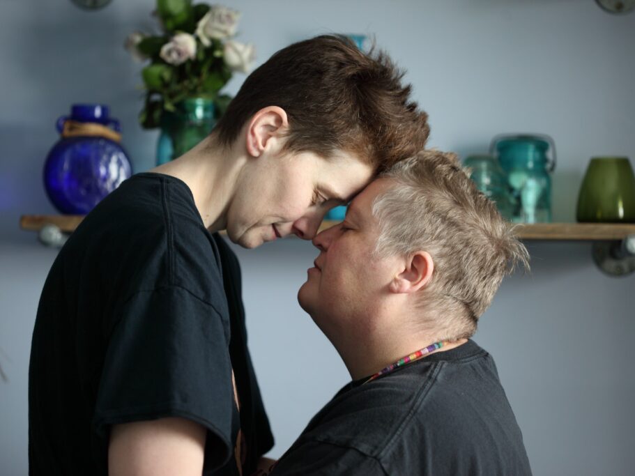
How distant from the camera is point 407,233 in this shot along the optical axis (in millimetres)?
1166

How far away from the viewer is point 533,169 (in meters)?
2.04

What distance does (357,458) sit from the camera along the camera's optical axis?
93 centimetres

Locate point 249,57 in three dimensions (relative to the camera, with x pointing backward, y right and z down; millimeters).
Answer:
(-1939, -157, -418)

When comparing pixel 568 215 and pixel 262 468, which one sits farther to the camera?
pixel 568 215

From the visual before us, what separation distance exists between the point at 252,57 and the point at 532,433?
119cm

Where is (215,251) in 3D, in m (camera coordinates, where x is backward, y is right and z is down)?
(-0.99, -0.12, 0.02)

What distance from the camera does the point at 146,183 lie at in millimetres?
1008

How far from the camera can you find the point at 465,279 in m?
1.17

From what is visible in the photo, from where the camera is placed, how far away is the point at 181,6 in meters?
1.96

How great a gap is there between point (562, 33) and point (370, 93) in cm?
120

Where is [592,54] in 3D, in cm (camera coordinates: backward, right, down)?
(-219, 72, -48)

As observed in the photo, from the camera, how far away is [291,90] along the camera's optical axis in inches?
46.0

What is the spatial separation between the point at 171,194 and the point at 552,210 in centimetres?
141

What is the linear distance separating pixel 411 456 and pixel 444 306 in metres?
0.28

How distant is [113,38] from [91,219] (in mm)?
1270

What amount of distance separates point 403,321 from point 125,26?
131 centimetres

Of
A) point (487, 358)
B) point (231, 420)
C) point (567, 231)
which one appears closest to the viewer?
point (231, 420)

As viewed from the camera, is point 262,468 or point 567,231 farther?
point 567,231

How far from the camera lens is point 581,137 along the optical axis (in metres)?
2.19

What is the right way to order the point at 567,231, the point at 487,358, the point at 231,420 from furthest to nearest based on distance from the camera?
the point at 567,231 → the point at 487,358 → the point at 231,420

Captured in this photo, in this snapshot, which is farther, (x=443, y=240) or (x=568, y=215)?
(x=568, y=215)

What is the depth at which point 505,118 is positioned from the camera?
7.17 ft
